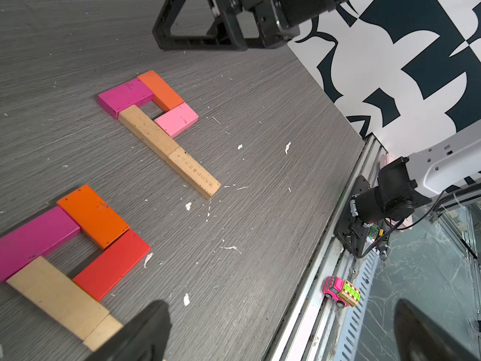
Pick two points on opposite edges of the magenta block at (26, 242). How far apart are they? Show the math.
True size ≈ 2.9 cm
Edges: (17, 228), (36, 257)
Size in pixels = √((36 - 17)² + (257 - 228)²) = 35 px
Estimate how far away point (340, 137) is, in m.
0.618
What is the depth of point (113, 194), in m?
0.264
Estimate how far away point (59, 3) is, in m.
0.318
